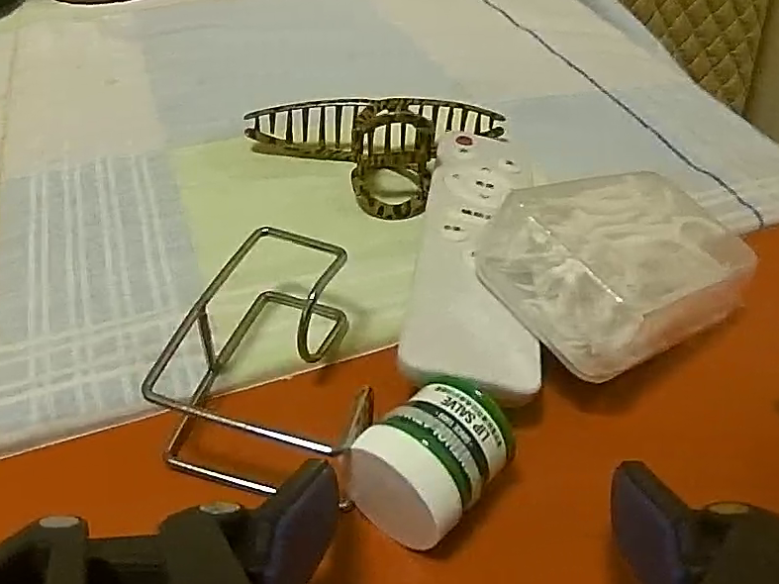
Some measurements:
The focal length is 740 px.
**Question:** Depth-wise, the checked cloth at [4, 260] or the green-and-white lip salve jar at [439, 458]: which comes first?
**Answer:** green-and-white lip salve jar

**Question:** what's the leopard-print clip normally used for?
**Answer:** holding hair in place

**Question:** Looking at the picture, what's the actual width of the green-and-white lip salve jar at [439, 458] (metres)? Leave out the unit.
**Answer:** 0.029

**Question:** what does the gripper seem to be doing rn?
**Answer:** It looks like it's reaching toward a group of small items with its jaws open, maybe to pick one up.

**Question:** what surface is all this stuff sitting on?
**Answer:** An orange surface partly covered by a pale checked cloth in blue, green and white.

